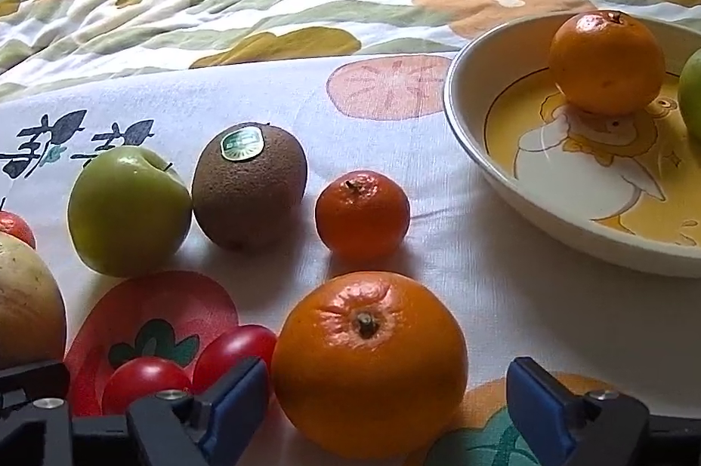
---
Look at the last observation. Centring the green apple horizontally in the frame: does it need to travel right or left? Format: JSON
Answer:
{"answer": "right"}
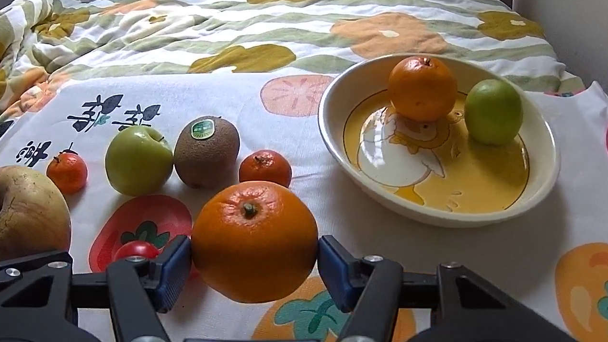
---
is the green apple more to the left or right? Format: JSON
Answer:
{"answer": "left"}
